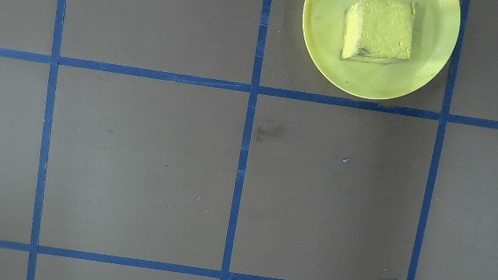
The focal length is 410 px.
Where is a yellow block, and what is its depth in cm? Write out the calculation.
Location: (379, 30)
Opposite edges: (344, 27), (412, 34)
Size in pixels = √((412 − 344)² + (34 − 27)²) = 68 px
Actual size ≈ 7.7 cm
Depth = focal length × actual size ÷ size in pixels = 410 × 7.7 ÷ 68 = 46.4 cm
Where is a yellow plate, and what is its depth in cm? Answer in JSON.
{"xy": [331, 28], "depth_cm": 48.4}
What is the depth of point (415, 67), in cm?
48.7
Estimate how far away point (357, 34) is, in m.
0.429
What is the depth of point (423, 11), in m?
0.483
